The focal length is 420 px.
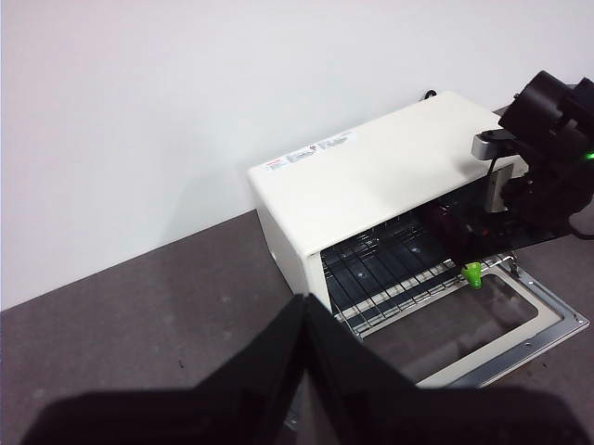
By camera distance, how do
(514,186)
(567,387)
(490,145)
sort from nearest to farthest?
(490,145) < (514,186) < (567,387)

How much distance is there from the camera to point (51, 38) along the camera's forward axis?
0.586 meters

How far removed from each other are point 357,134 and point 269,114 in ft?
0.715

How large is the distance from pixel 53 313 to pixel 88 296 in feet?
0.208

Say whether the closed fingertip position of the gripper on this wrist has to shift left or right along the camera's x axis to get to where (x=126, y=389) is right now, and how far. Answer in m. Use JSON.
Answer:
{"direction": "left", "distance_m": 0.260}

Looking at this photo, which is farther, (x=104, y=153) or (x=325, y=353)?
(x=104, y=153)

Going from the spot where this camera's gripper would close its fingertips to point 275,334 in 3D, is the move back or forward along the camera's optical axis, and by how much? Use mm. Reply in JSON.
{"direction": "back", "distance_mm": 23}

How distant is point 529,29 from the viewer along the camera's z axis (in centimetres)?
91.6

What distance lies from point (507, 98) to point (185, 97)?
2.475 feet

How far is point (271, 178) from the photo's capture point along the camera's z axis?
59.1cm

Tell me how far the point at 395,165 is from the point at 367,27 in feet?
1.125

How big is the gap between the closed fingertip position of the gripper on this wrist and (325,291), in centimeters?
41.9

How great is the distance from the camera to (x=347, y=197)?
530 millimetres

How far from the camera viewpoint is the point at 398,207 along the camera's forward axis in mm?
500

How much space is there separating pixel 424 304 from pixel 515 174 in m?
0.213

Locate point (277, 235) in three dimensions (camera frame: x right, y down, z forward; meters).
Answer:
(-0.037, 0.016, 0.580)

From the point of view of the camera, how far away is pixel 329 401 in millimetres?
84

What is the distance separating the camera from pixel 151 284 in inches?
30.41

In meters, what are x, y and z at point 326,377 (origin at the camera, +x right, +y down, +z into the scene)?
(0.004, 0.031, 0.086)

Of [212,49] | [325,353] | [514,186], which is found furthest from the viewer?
[212,49]

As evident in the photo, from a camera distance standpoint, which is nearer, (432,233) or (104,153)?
(432,233)

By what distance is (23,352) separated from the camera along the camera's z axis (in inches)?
27.63

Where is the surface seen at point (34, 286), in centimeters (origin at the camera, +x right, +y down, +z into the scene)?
(-50.1, 11.9, 78.8)

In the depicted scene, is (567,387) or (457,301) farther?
(457,301)

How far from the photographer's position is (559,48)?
0.985m

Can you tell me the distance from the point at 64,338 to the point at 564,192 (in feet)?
2.466

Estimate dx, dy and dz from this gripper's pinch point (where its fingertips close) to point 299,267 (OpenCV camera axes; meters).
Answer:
(-0.007, 0.025, 0.393)
